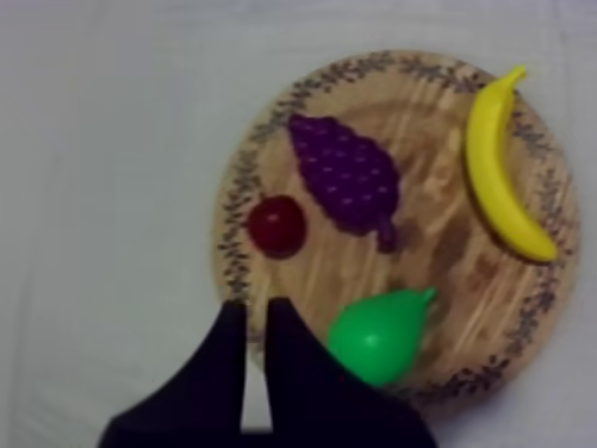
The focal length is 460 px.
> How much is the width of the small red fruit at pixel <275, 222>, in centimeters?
5.0
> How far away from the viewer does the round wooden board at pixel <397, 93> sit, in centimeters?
40.0
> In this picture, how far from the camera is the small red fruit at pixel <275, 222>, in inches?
15.2
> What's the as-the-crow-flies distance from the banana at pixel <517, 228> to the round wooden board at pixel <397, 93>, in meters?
0.169
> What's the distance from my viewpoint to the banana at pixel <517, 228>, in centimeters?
30.8
